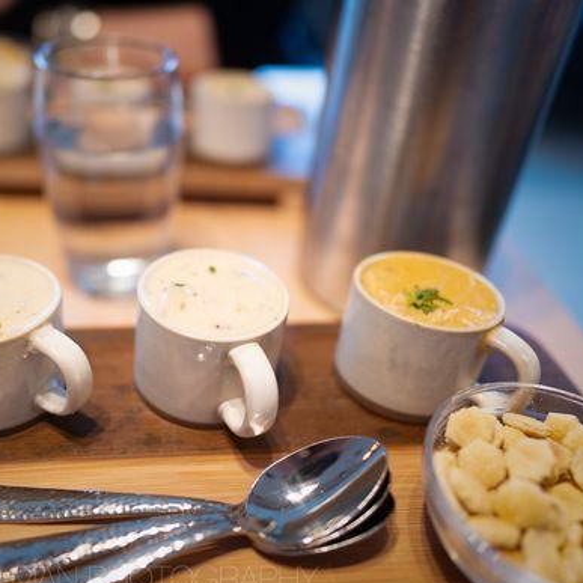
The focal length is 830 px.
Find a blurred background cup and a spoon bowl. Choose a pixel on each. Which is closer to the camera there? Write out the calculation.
Blurred background cup: at (110, 154), depth ≈ 43.0 cm
Spoon bowl: at (314, 493), depth ≈ 30.2 cm
Comparison: 30.2 < 43.0
Closer: spoon bowl
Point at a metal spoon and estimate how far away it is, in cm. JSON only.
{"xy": [79, 552], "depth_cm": 28.0}
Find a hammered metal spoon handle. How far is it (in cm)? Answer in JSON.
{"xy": [56, 505], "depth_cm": 29.5}
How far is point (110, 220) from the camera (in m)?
0.447
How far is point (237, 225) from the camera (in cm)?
50.4
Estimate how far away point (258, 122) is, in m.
0.498
